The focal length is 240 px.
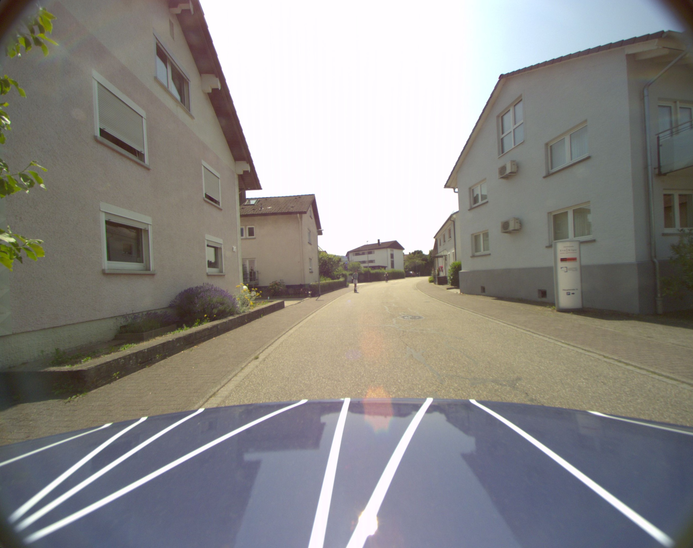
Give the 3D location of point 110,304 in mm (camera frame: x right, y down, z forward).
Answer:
(-4897, 566, 5015)

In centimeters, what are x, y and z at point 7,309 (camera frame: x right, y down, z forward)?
(-484, 46, 346)

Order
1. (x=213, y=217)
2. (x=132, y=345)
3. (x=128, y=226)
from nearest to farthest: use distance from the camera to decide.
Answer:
(x=132, y=345), (x=128, y=226), (x=213, y=217)

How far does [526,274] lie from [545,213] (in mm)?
2551

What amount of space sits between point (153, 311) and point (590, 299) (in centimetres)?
1309

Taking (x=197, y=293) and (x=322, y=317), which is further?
(x=322, y=317)

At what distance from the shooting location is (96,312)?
4704mm

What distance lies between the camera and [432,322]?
27.5ft

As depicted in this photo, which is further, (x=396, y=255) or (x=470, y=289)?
(x=396, y=255)

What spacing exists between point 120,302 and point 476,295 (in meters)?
15.0

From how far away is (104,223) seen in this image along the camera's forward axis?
4978 millimetres

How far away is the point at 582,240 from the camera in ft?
28.7

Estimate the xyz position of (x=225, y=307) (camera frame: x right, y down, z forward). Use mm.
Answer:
(-3512, 867, 7000)

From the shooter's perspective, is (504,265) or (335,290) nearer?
(504,265)

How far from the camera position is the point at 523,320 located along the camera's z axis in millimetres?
8021

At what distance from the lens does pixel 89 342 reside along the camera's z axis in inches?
180

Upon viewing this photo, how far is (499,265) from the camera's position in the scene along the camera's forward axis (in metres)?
12.1

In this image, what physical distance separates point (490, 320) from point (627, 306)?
3577 millimetres

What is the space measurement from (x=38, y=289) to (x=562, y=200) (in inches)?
551

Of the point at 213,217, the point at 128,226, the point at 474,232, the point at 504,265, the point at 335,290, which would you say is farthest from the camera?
the point at 335,290

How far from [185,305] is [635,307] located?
1262 cm

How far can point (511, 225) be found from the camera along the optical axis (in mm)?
10822

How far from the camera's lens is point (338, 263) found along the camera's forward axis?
30.5m
